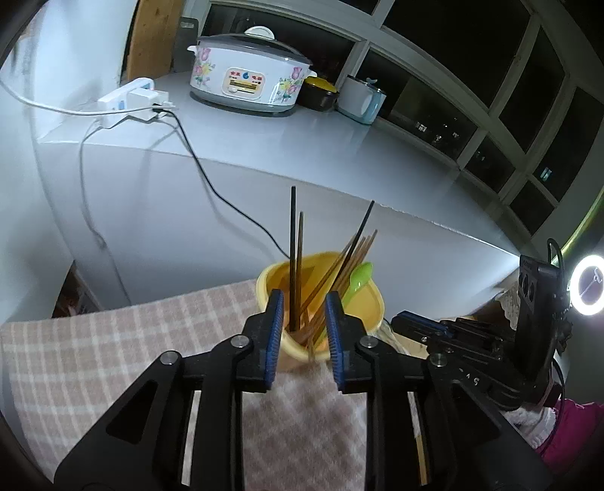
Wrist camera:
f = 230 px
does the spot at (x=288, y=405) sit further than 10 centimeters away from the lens yes
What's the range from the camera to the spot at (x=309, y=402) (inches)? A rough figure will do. Maybe 11 inches.
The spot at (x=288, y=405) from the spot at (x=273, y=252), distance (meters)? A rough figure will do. Straight line: 0.27 meters.
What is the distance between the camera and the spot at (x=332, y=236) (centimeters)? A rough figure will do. Depth: 41 centimeters.
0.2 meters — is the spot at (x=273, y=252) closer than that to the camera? no
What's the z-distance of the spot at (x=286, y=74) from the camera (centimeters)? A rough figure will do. That's 36 centimeters.
